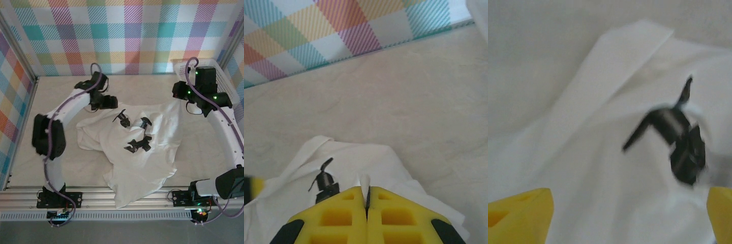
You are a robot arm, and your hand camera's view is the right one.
the t-shirt @ (595, 152) distance from lens = 206 millimetres.
side offset the t-shirt @ (595, 152) = 34 millimetres to the left.
